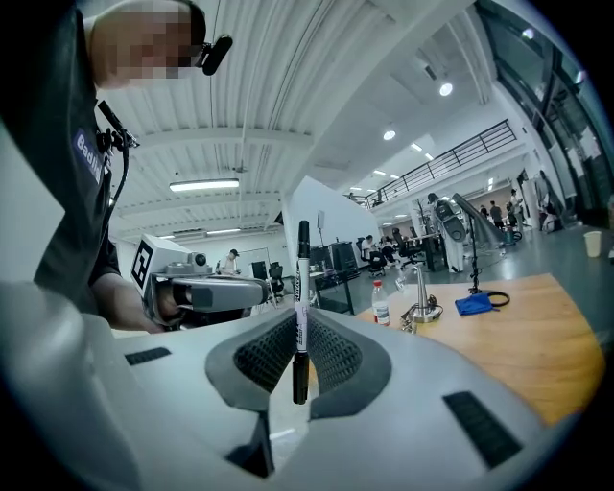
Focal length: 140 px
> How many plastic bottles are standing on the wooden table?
One
> What's the distance between the marker @ (301, 312) and the spot at pixel (416, 256)?
My estimate is 4.11 meters.
> I'd like the distance from the camera to the spot at pixel (322, 215).
The depth is 3.33 meters.
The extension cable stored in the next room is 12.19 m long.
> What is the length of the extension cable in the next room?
12.19 m
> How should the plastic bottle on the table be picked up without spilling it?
Grip it gently around the middle and keep it upright, without squeezing too hard.
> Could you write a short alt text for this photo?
A gripper holds a black-and-white pen upright in a bright, open workspace, with a wooden table and people in the background.
> What's the range from the camera to the spot at pixel (202, 175)?
I'd estimate 2.18 meters.
> What's the distance from my viewpoint to the marker @ (301, 312)?
0.10 meters.
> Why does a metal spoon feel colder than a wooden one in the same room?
Metal conducts heat away from your hand faster than wood does.
